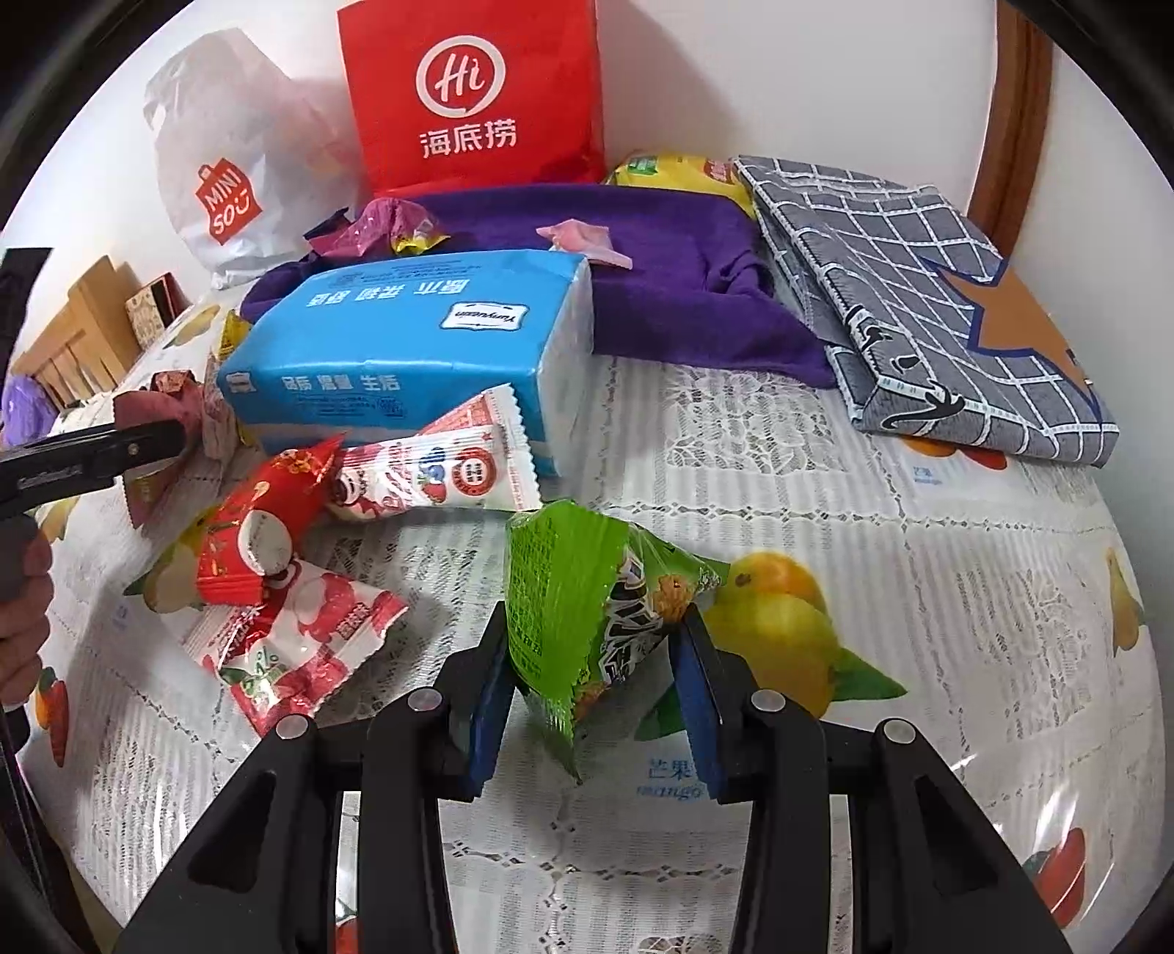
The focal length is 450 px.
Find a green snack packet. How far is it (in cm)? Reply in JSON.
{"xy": [596, 591], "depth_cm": 7.9}
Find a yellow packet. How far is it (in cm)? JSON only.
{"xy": [687, 173], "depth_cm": 32.5}
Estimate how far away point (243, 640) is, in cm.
10.3
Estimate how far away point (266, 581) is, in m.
0.114
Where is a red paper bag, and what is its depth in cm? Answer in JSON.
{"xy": [499, 127], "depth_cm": 28.3}
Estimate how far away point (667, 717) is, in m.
0.112
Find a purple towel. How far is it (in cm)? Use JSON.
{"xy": [695, 299], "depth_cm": 18.7}
